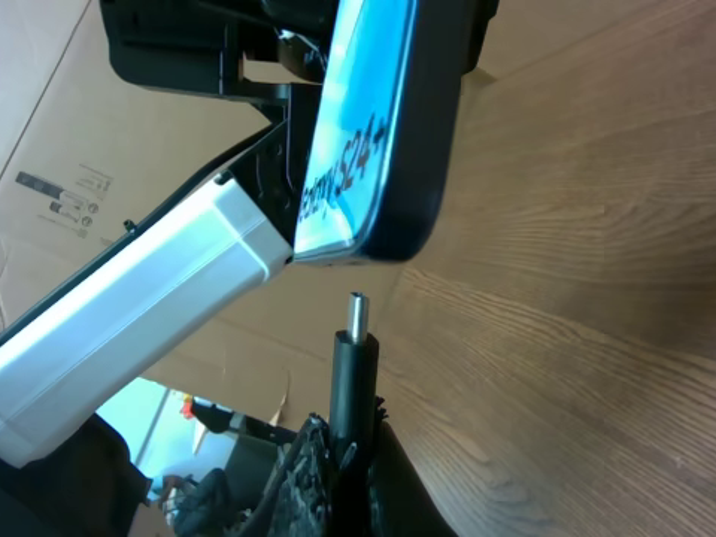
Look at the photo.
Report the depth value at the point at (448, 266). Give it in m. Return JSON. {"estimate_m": 0.760}
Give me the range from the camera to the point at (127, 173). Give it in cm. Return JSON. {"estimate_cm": 81.0}
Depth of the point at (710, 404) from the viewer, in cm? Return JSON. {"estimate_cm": 32.1}
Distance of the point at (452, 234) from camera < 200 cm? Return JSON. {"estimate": true}
